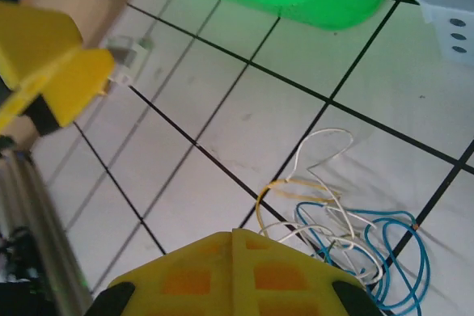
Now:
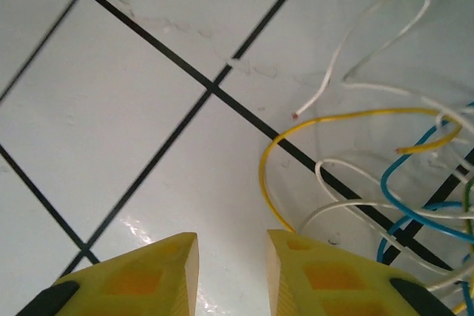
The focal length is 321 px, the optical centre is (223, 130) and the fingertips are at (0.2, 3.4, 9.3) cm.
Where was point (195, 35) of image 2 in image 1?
[250, 170]
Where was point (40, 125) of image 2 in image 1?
[171, 220]
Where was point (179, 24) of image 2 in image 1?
[242, 164]
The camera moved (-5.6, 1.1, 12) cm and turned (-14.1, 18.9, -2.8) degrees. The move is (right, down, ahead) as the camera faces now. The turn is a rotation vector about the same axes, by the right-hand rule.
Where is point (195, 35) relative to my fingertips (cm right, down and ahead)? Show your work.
Same point in image 1: (250, 170)
Lens distortion: small
Corrected for the turn = (250, 170) rotated by (14.1, -18.9, 2.8) degrees = (142, 89)
Disparity in y = 89 - 35 = 54 px
Pixels from centre = 89 - 130 = -41 px
Depth = (focal length * move down - pixels from centre * move ahead) / disparity = (321 * 1.1 - (-41) * 12) / 54 = (353.1 - (-492)) / 54 = 845.1 / 54 = 15.7 cm
Right of the camera = (x - centre x) * depth / focal length = (195 - 223) * 15.7 / 321 = -1.4 cm
Down from the camera = (y - centre y) * depth / focal length = (35 - 130) * 15.7 / 321 = -4.6 cm
From the fingertips = (right, down, depth) - fingertips = (-1.4, -4.6, 15.7) - (0.2, 3.4, 9.3) = (-1.6, -8.0, 6.4) cm
If I closed now, would that point be between the fingertips? no
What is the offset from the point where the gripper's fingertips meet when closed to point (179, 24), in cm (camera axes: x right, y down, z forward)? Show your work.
Same point in image 1: (242, 164)
Lens distortion: small
Corrected for the turn = (242, 164) rotated by (14.1, -18.9, 2.8) degrees = (133, 82)
Disparity in y = 82 - 24 = 58 px
Pixels from centre = 82 - 130 = -48 px
Depth = (focal length * move down - pixels from centre * move ahead) / disparity = (321 * 1.1 - (-48) * 12) / 58 = (353.1 - (-576)) / 58 = 929.1 / 58 = 16.0 cm
Right of the camera = (x - centre x) * depth / focal length = (179 - 223) * 16.0 / 321 = -2.2 cm
Down from the camera = (y - centre y) * depth / focal length = (24 - 130) * 16.0 / 321 = -5.3 cm
From the fingertips = (right, down, depth) - fingertips = (-2.2, -5.3, 16.0) - (0.2, 3.4, 9.3) = (-2.4, -8.7, 6.7) cm
If I closed now, would that point be between the fingertips? no
